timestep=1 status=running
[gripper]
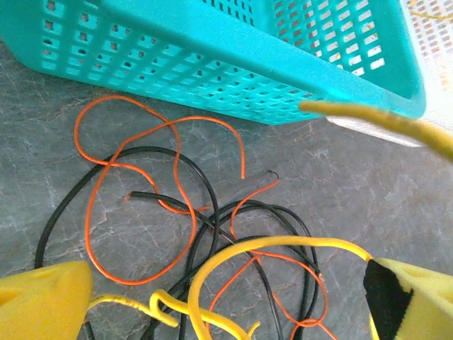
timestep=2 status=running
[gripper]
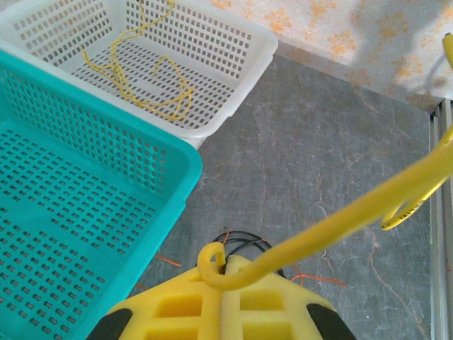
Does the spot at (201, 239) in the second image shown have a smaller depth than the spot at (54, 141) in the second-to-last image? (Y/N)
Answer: N
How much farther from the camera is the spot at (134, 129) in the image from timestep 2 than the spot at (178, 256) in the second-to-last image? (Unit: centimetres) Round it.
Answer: 14 centimetres
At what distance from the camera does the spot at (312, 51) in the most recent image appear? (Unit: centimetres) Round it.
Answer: 62 centimetres
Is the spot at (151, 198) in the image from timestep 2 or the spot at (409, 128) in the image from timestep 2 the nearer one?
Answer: the spot at (151, 198) in the image from timestep 2
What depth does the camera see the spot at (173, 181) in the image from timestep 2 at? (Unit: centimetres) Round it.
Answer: 33 centimetres
